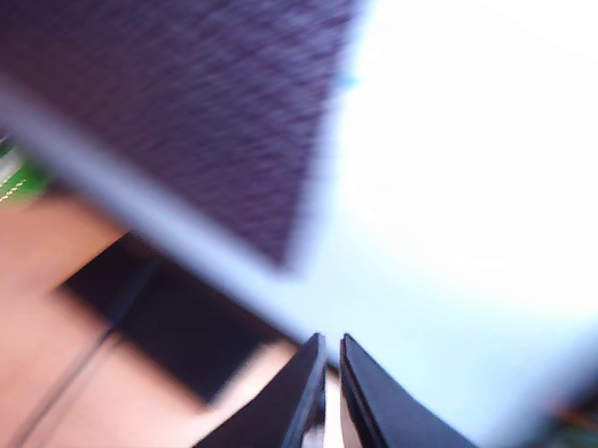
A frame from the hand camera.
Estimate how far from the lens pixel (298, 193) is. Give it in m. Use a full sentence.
The depth of pixel (298, 193) is 0.284m.
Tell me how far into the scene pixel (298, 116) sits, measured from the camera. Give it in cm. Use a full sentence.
The camera is separated from pixel (298, 116) by 25.5cm.
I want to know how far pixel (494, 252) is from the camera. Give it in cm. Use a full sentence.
From where the picture was taken, pixel (494, 252) is about 23.1cm away.
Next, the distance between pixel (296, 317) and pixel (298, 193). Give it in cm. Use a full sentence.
The 3D distance between pixel (296, 317) and pixel (298, 193) comes to 10.8cm.
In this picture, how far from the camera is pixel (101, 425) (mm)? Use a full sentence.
Measured from the camera, pixel (101, 425) is 414mm away.
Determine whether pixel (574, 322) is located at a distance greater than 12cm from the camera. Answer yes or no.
yes
